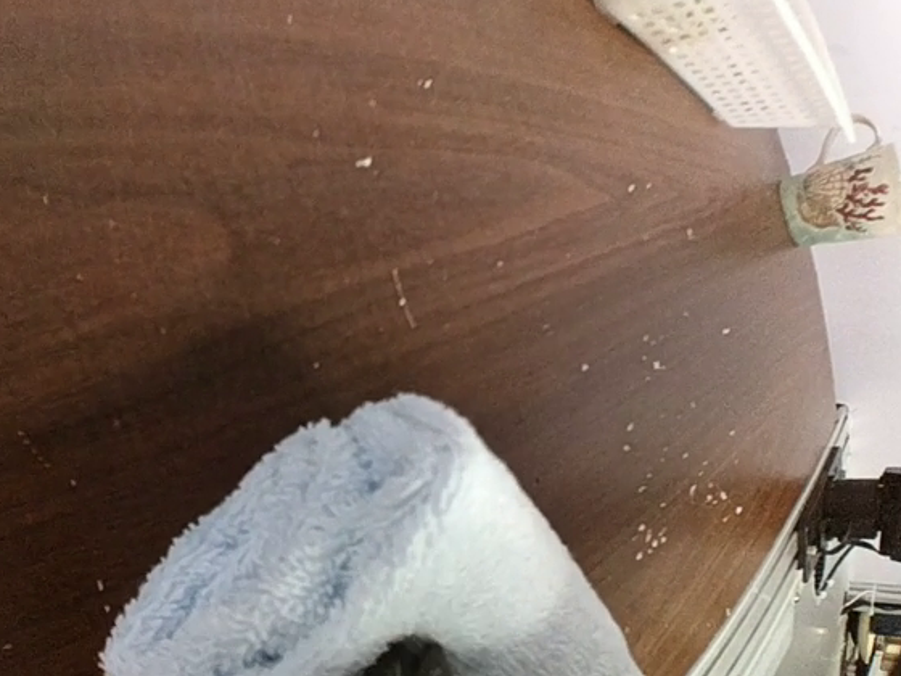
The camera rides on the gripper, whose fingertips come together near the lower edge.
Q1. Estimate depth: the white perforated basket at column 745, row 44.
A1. 23.2 centimetres

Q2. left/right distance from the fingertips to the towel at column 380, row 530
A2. left 0.4 centimetres

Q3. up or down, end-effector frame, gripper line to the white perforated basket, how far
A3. up 17.5 centimetres

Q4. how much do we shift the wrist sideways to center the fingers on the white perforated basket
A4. right 19.9 centimetres

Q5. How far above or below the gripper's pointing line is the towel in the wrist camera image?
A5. up 3.4 centimetres

